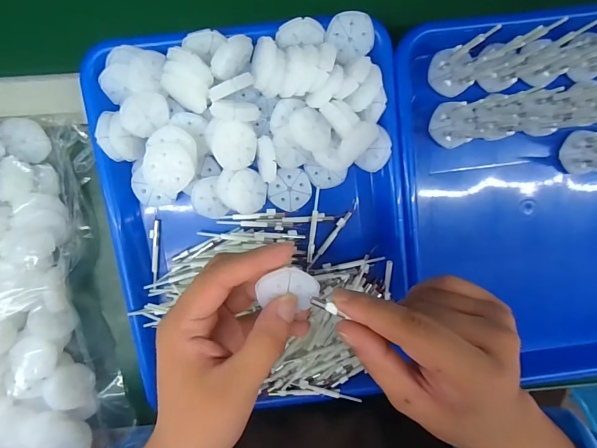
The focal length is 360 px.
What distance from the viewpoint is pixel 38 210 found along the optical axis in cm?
29.1

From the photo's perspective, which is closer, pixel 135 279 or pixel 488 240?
pixel 135 279

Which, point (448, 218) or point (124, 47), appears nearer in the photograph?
point (124, 47)

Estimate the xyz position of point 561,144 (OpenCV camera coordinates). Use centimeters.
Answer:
(24.1, -7.3, 33.8)

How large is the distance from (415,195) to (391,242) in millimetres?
50

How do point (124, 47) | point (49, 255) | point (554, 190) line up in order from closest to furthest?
point (124, 47)
point (49, 255)
point (554, 190)

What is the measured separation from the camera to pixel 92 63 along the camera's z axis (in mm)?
280

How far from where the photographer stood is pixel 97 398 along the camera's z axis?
0.351 metres

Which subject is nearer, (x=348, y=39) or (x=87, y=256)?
(x=348, y=39)

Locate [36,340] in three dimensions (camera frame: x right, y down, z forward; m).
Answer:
(-0.228, 0.101, 0.313)

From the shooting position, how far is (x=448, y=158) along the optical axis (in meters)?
0.334

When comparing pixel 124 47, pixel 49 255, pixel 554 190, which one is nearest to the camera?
pixel 124 47

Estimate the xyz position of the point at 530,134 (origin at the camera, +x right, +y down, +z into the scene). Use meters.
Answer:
(0.204, -0.079, 0.325)

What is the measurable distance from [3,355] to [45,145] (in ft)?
0.601

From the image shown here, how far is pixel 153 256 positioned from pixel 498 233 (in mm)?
327

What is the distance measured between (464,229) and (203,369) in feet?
0.881

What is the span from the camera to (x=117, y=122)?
11.04 inches

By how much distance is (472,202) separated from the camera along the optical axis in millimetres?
346

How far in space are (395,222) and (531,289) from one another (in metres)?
0.168

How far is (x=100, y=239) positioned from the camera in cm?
33.7

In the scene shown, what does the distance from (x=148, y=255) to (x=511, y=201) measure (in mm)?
341

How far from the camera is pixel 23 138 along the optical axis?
30.2cm

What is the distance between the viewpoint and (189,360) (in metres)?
0.212
